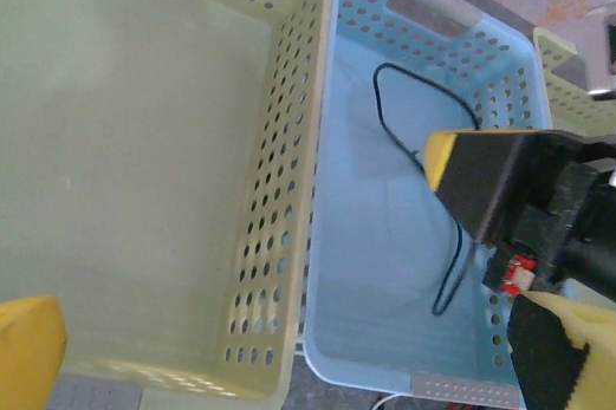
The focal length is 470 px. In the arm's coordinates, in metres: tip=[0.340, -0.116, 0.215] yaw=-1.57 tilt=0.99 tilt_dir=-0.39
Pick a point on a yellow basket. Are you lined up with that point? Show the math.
Yellow basket: pixel (82, 157)
Going straight down, the gripper lands at: (108, 344)
Offset right in the image ≈ -0.030 m
Offset up in the image ≈ 0.104 m
Image right, in the arm's axes = (cos(yaw), sin(yaw)) = (cos(-1.57), sin(-1.57)) = (0.001, -1.000)
Image up, in the arm's axes = (-sin(yaw), cos(yaw)) = (1.000, 0.001)
Move = offset right × image right + offset up × image up = -0.030 × (0.001, -1.000) + 0.104 × (1.000, 0.001) = (0.104, 0.030) m
New position = tip + move = (0.340, -0.116) + (0.104, 0.030) = (0.444, -0.086) m
Distance to move = √(0.104² + 0.030²) = 0.108 m
Lined up (within 0.02 m)? 0.108 ≥ 0.02, so no
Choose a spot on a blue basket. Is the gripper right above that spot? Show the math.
Blue basket: pixel (361, 2)
Going straight down, the gripper lands at: (108, 344)
Offset right in the image ≈ 0.157 m
Offset up in the image ≈ 0.260 m
Image right, in the arm's axes = (cos(yaw), sin(yaw)) = (cos(-1.57), sin(-1.57)) = (0.001, -1.000)
Image up, in the arm's axes = (-sin(yaw), cos(yaw)) = (1.000, 0.001)
Move = offset right × image right + offset up × image up = 0.157 × (0.001, -1.000) + 0.260 × (1.000, 0.001) = (0.260, -0.157) m
New position = tip + move = (0.340, -0.116) + (0.260, -0.157) = (0.600, -0.273) m
Distance to move = √(0.260² + (-0.157)²) = 0.304 m
Lined up (within 0.02 m)? 0.304 ≥ 0.02, so no
